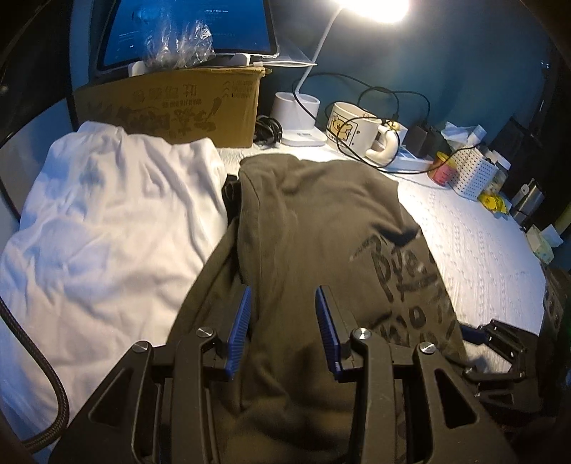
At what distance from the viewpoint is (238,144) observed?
30.3cm

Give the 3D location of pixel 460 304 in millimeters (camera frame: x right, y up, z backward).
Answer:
(223, -87, -201)

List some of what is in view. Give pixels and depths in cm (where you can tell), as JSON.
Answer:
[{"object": "cream mug", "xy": [357, 131], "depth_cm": 33.8}, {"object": "white garment", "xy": [106, 221], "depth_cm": 14.4}, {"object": "white textured table cover", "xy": [481, 250]}, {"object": "dark olive printed T-shirt", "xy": [321, 228], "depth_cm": 19.4}, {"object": "lit monitor", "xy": [238, 26]}, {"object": "cardboard box", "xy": [171, 106], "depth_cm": 21.6}]

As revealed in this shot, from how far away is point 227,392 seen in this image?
0.104 metres

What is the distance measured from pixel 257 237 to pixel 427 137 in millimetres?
431

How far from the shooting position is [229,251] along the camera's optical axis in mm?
167

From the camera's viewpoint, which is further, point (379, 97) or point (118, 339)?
point (379, 97)

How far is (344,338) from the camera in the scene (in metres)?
0.074

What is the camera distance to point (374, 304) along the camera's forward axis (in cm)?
15.0

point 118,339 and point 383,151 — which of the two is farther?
point 383,151

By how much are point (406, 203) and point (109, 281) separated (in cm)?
38.4

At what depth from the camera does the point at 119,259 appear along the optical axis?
0.434 feet

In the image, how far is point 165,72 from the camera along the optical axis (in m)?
0.175

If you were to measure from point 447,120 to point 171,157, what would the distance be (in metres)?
0.552

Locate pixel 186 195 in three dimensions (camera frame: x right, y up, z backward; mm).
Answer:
(-95, 40, -197)

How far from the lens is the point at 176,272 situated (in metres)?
0.149

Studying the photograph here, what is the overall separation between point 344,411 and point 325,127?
17.76 inches

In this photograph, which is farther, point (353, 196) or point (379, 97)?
point (379, 97)
